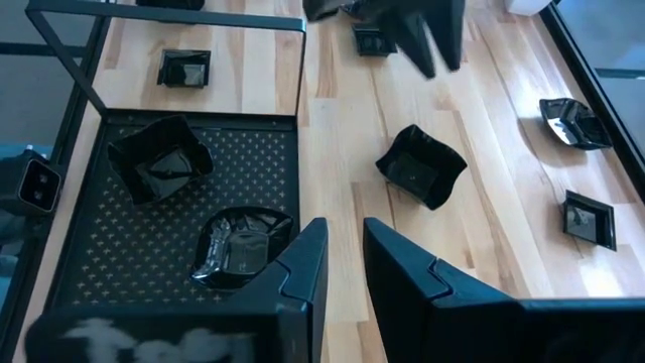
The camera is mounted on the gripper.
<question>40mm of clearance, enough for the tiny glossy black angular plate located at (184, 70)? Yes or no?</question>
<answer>No.</answer>
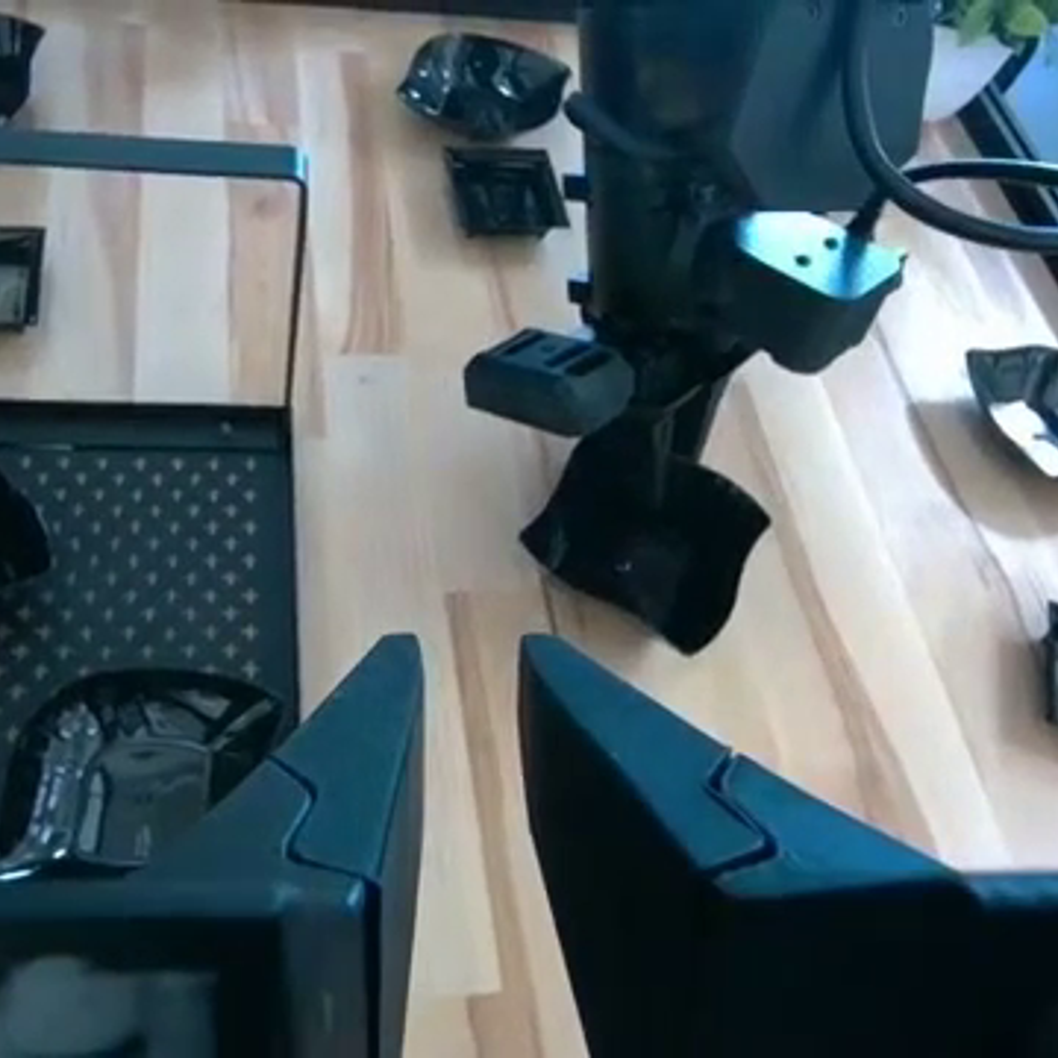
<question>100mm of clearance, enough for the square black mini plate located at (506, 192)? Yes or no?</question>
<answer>Yes.</answer>
